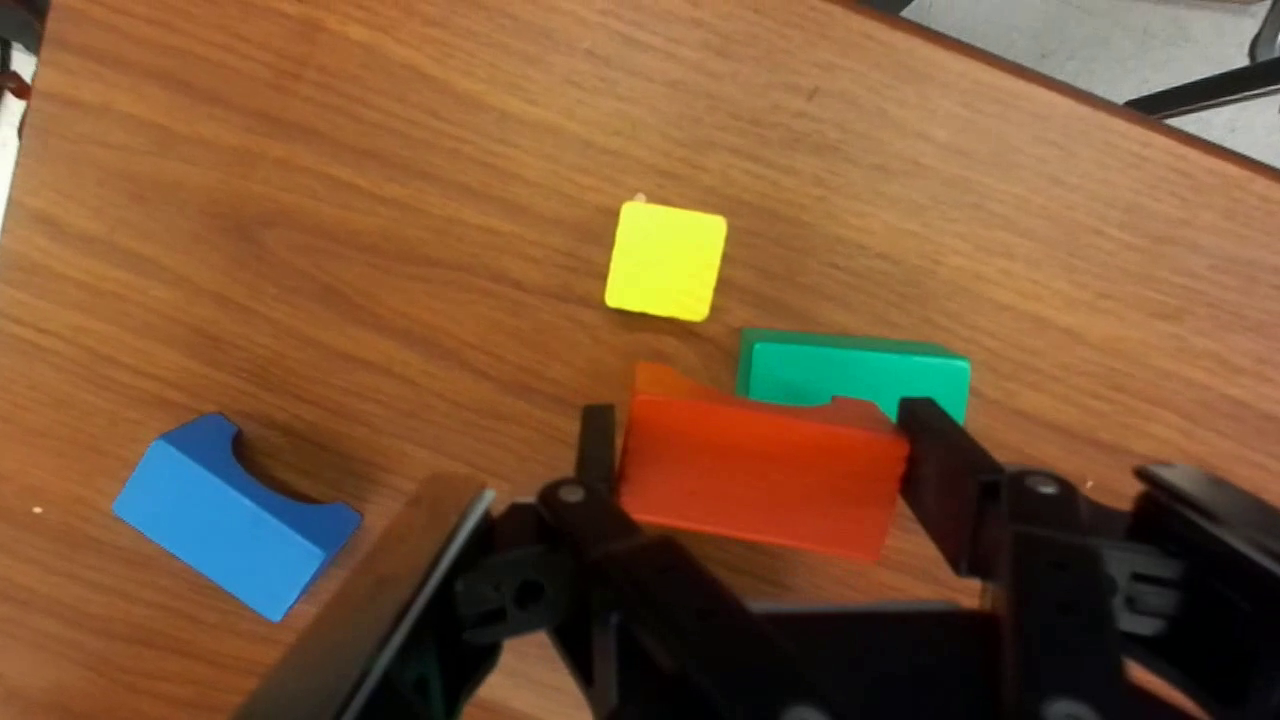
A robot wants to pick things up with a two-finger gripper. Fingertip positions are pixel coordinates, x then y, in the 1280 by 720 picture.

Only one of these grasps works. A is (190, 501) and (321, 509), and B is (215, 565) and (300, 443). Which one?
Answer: B

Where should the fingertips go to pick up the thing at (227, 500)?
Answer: [[216, 590], [323, 434]]

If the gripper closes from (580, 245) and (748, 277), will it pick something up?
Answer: Yes

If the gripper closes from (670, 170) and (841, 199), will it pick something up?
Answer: No

